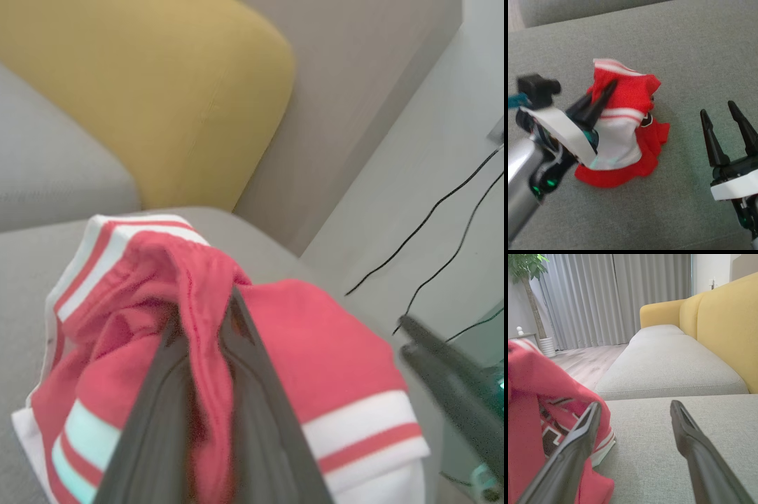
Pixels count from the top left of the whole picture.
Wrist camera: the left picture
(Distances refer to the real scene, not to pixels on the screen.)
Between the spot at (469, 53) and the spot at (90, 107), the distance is 886 mm.
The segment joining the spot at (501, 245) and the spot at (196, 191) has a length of 798 mm.
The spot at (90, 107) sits 689 mm from the camera.
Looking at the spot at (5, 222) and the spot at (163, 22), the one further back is the spot at (163, 22).
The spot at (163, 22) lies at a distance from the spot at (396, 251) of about 845 mm.
